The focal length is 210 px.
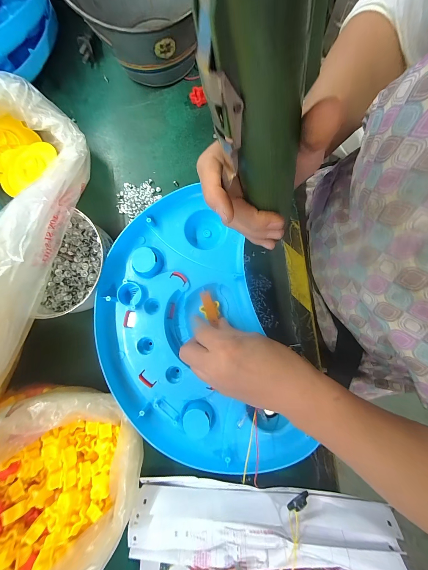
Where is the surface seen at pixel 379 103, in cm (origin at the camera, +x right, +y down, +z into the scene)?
(13.0, -14.1, 16.6)

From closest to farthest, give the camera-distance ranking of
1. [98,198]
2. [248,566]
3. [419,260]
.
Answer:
[419,260] → [248,566] → [98,198]

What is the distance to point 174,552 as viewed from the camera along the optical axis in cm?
22.7

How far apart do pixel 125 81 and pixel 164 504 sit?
59.2 centimetres

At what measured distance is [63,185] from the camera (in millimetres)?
266

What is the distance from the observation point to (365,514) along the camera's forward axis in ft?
0.762

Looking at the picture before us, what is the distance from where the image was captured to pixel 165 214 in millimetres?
287

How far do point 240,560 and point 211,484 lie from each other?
6.8 cm

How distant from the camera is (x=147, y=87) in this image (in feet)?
1.135

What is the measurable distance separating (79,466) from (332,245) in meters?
0.388

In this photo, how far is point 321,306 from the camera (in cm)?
30.0

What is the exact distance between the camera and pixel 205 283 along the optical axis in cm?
27.9

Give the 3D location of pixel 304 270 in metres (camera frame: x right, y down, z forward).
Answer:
(0.129, -0.020, 0.303)

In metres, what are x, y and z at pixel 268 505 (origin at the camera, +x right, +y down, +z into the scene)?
(0.062, 0.252, 0.241)

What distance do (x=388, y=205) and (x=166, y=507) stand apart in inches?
14.32

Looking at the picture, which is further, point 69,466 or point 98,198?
point 98,198

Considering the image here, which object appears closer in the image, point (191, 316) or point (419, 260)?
point (419, 260)

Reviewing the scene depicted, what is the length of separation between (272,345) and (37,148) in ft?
1.337

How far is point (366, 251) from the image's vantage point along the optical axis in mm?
171

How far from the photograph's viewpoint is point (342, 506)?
0.240 metres

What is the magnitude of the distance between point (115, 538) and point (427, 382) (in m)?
0.320

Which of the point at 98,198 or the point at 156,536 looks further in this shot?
the point at 98,198

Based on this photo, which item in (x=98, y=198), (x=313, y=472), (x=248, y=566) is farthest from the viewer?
(x=98, y=198)
